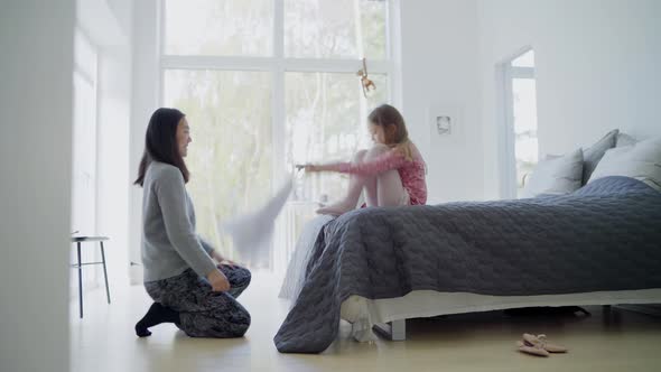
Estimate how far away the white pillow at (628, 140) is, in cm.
315.8
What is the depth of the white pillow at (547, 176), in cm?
327.7
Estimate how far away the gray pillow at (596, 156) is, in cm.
326.1
